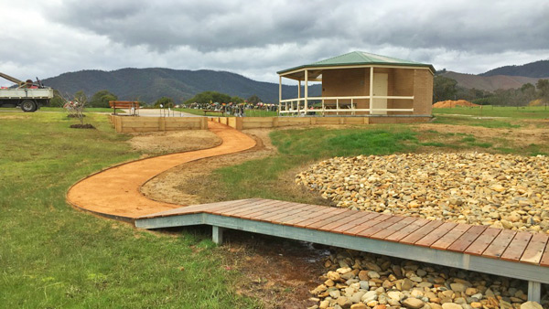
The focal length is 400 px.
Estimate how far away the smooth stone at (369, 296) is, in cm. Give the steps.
Opposite edges: (361, 299), (377, 293)
True size ≈ 18.7 cm
Size in pixels = √((377 − 361)² + (299 − 293)²) = 17 px
Depth = focal length × true size / size in pixels = 400 × 18.7 / 17 = 440.0 cm
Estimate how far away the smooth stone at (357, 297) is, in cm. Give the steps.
Opposite edges: (350, 299), (366, 291)
True size ≈ 20.2 cm
Size in pixels = √((366 − 350)² + (299 − 291)²) = 18 px
Depth = focal length × true size / size in pixels = 400 × 20.2 / 18 = 448.9 cm
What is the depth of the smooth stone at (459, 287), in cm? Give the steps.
Opposite edges: (449, 286), (466, 287)
True size ≈ 19.0 cm
Size in pixels = √((466 − 449)² + (287 − 286)²) = 17 px
Depth = focal length × true size / size in pixels = 400 × 19.0 / 17 = 447.1 cm
